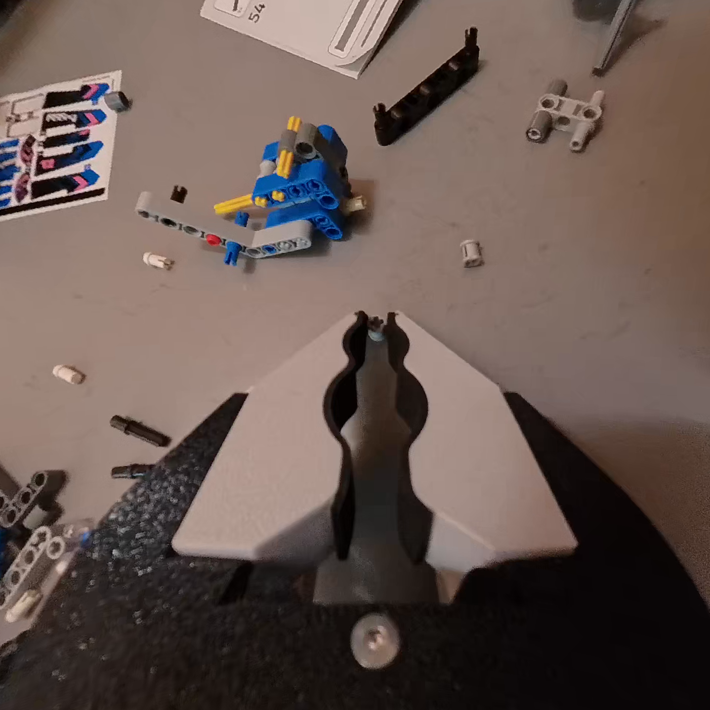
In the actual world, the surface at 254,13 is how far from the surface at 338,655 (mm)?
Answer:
about 265 millimeters
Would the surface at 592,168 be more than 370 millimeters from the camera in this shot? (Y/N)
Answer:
N
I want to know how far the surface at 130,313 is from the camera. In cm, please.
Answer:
about 18.2 centimeters
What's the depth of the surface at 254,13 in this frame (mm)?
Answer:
about 209 millimeters
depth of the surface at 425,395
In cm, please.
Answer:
about 9.5 centimeters
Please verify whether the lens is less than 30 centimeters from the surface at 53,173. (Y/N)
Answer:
Y
